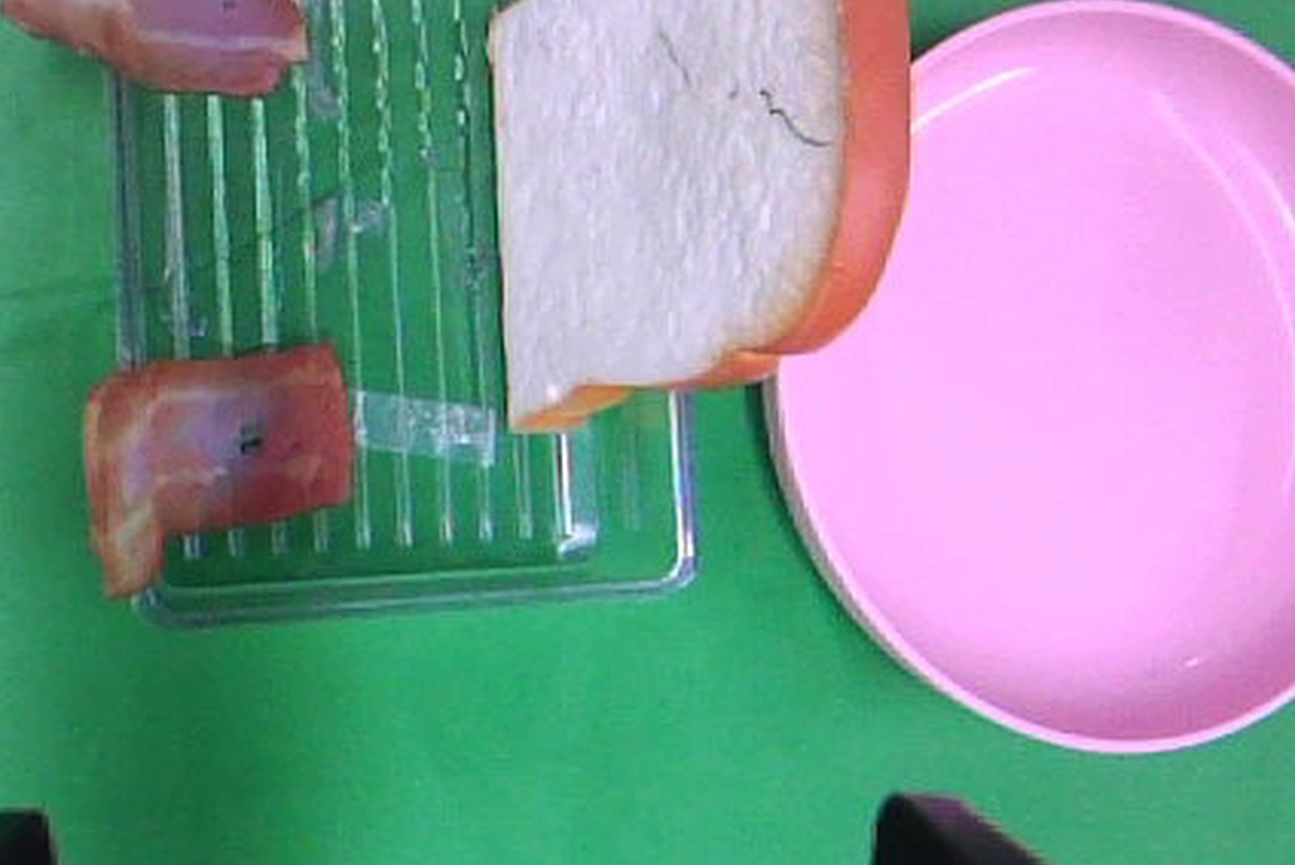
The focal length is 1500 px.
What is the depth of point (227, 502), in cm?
37.5
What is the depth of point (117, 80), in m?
0.37
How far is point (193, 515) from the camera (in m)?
0.37
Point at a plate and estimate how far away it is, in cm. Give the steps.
Position in the image: (1107, 460)
Edge pixels: (976, 708), (1272, 60)
Span in pixels = √((1272 − 976)² + (708 − 60)²) = 712 px
Physical span ≈ 20.3 cm
Distance from the camera = focal length × physical span ÷ span in pixels = 1500 × 20.3 ÷ 712 = 42.8 cm
